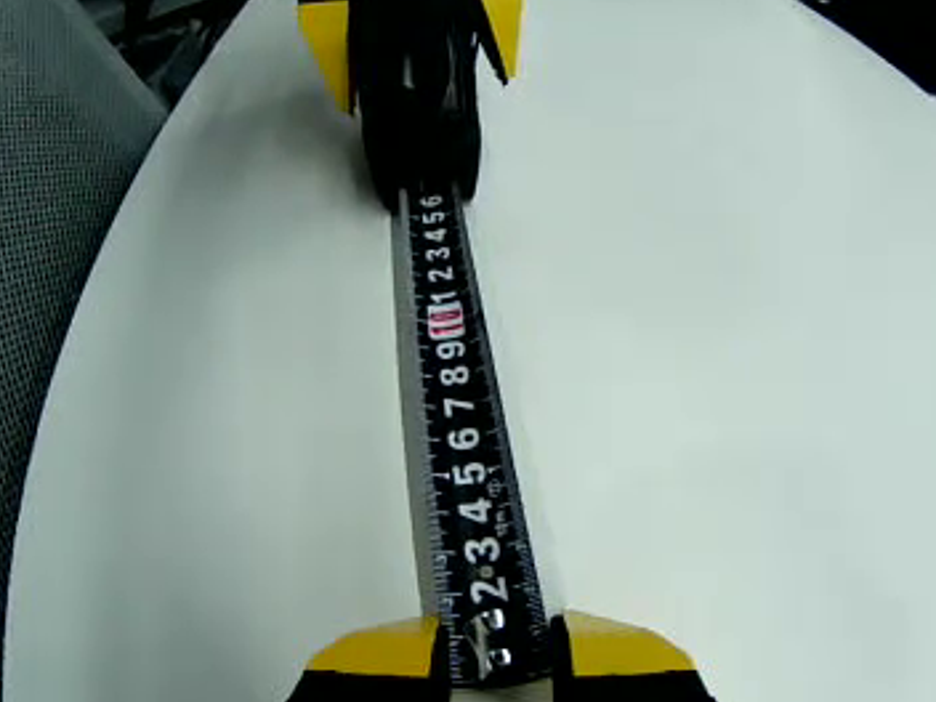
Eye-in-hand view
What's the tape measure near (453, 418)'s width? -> For the tape measure near (453, 418), the width is 2.5 centimeters.
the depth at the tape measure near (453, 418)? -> In this image, the depth of the tape measure near (453, 418) is roughly 15.1 centimeters.
